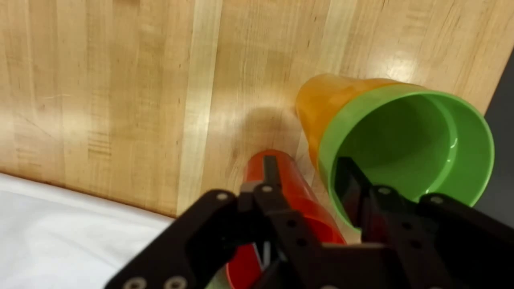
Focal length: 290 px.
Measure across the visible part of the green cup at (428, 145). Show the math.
Real size ≈ 10.2 cm
Opposite edges: (318, 162), (491, 136)
Apparent size = √((491 - 318)² + (162 - 136)²) = 175 px
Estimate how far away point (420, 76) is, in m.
0.33
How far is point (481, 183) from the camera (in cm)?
18.1
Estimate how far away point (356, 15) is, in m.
0.30
